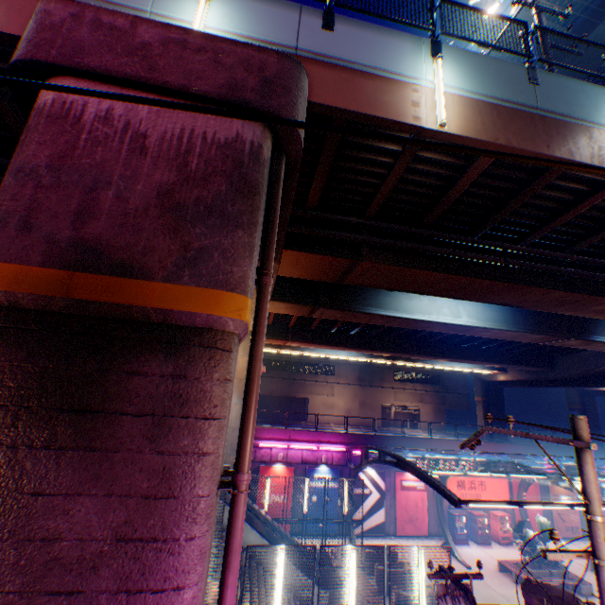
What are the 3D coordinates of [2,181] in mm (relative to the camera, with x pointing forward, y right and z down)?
(7469, -7410, -2976)

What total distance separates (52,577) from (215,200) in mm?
4315

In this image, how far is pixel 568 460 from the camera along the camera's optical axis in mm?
19719

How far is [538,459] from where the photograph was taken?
63.6 feet

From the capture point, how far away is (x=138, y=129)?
419 centimetres

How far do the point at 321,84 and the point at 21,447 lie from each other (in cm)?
727

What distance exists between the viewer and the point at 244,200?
167 inches

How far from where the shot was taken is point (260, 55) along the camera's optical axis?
190 inches

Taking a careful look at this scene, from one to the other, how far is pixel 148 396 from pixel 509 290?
1139 centimetres

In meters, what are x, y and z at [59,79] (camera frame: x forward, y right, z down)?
(4.22, -3.39, -3.10)

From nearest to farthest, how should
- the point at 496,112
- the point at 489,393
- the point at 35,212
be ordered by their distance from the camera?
1. the point at 35,212
2. the point at 496,112
3. the point at 489,393

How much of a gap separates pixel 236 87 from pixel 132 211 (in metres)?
2.50

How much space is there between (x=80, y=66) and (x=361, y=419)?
47.4 m

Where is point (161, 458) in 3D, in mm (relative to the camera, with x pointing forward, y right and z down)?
(3246, -1517, 1679)

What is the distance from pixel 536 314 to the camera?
1622cm

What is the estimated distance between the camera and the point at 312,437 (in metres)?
23.8

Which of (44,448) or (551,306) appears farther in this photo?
(551,306)

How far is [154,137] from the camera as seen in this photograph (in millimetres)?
4199

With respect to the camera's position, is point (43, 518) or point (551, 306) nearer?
point (43, 518)

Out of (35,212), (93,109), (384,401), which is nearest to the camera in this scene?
(35,212)

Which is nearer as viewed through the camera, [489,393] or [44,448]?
[44,448]

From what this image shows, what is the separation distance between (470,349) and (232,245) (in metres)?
29.0

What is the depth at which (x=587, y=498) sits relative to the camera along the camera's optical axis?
4492mm
